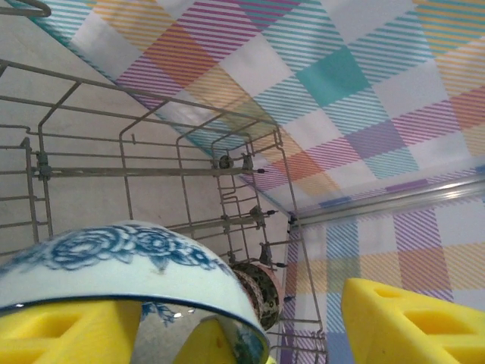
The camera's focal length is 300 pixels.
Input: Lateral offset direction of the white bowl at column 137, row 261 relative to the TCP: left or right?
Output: Left
